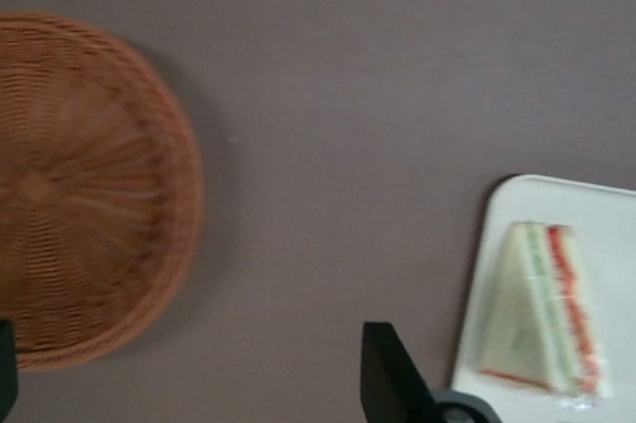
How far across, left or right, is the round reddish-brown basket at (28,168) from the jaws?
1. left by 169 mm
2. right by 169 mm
1
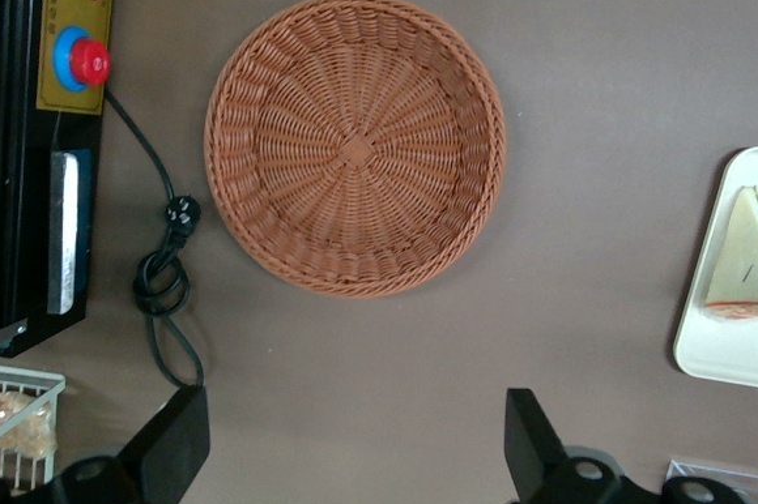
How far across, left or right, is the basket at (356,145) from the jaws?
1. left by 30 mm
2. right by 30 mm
1
